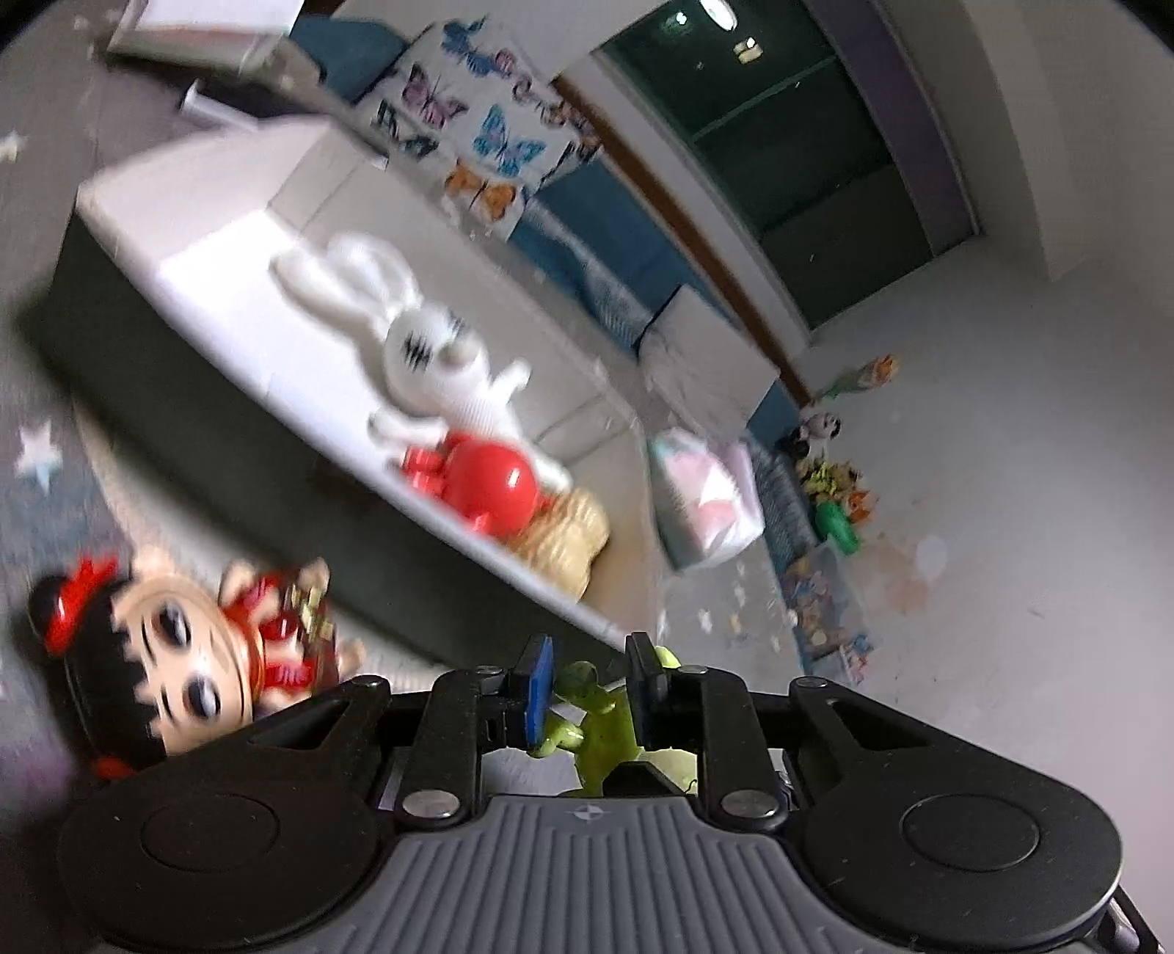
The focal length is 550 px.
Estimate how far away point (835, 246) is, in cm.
254.3
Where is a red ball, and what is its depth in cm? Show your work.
Location: (491, 485)
Edge pixels: (445, 463), (536, 508)
Size in pixels = √((536 − 445)² + (508 − 463)²) = 102 px
Physical size ≈ 4.7 cm
Depth = focal length × physical size / size in pixels = 550 × 4.7 / 102 = 25.3 cm
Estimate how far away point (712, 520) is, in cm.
45.6
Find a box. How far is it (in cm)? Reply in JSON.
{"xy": [165, 312], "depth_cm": 10.6}
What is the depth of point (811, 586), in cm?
194.2
